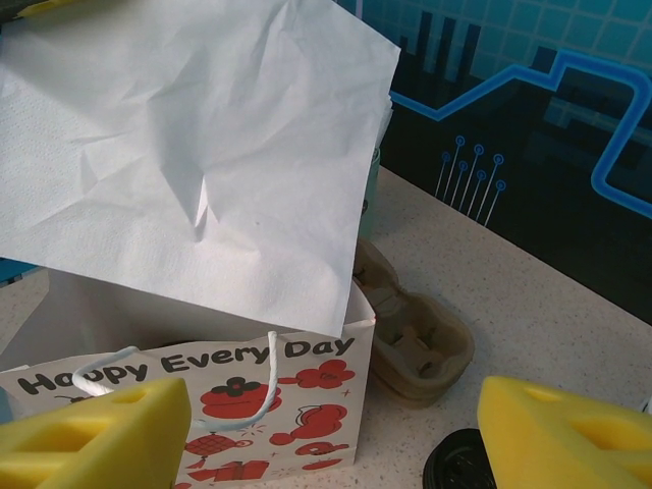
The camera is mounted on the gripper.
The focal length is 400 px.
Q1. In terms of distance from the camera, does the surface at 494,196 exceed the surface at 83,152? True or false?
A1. true

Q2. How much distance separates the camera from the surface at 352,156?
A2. It's about 218 millimeters away.

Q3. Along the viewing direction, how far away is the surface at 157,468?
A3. Its depth is about 77 millimeters.

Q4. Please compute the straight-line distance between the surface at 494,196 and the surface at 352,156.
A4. I get 515 millimeters.

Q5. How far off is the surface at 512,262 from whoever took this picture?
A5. The depth is 634 millimeters.

